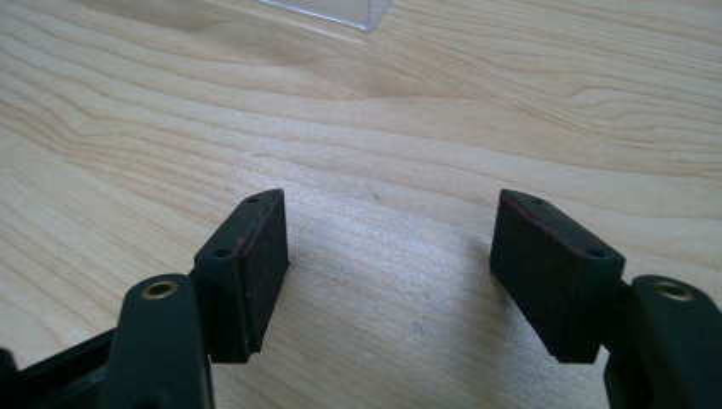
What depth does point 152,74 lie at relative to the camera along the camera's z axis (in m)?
0.15

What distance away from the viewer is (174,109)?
0.14 meters

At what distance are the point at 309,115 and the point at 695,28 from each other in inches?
6.80

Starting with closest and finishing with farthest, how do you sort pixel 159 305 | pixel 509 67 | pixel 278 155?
pixel 159 305 < pixel 278 155 < pixel 509 67

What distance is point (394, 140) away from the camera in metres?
0.13

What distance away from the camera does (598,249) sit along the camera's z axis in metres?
0.07

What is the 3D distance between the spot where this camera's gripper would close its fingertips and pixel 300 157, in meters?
0.04

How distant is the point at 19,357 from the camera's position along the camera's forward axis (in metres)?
0.10

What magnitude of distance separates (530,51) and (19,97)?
0.663 feet

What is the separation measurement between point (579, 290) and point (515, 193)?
0.100ft

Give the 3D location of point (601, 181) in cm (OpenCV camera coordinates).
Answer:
(8.1, -0.8, 12.3)

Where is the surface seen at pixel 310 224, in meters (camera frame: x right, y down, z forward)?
(-0.015, 0.006, 0.115)

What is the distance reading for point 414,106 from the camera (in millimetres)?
138

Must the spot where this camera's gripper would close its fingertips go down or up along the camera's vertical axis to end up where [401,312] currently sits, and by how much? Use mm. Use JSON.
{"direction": "down", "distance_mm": 23}

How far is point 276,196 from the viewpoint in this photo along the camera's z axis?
88mm

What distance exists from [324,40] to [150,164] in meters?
0.08

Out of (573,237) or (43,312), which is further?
(43,312)

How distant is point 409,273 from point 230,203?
0.197 ft

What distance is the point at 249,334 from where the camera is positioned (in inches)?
2.73

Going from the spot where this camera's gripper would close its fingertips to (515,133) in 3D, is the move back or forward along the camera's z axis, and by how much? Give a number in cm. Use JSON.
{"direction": "forward", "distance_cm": 2.0}

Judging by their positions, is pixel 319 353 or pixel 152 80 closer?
pixel 319 353

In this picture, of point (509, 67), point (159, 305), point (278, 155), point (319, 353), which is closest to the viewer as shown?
point (159, 305)

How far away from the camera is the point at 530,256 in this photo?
78 millimetres

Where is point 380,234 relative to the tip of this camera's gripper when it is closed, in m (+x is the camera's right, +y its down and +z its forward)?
(-0.003, 0.003, 0.001)

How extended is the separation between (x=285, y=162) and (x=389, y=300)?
57mm

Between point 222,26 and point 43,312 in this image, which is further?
point 222,26

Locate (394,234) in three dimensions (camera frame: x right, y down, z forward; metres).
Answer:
(0.010, 0.009, 0.113)
